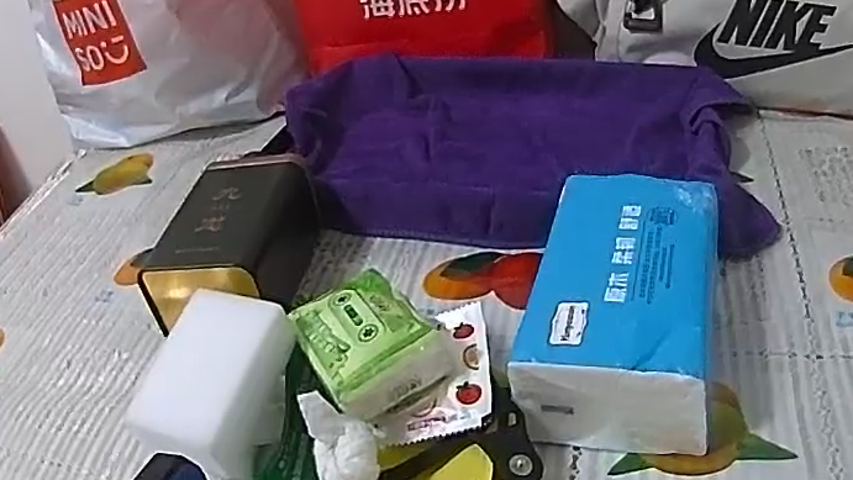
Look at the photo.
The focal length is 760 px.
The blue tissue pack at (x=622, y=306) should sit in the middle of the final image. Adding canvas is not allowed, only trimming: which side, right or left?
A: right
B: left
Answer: B
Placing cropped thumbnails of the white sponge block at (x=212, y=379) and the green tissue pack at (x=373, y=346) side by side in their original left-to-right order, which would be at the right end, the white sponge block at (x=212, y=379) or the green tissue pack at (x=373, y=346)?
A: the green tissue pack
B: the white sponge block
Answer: A
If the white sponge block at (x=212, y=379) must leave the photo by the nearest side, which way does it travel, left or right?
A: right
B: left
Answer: B
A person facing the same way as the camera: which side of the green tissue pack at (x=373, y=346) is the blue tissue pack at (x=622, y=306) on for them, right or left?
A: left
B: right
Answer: B
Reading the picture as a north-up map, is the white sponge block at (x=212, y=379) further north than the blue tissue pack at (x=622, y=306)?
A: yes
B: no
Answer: B
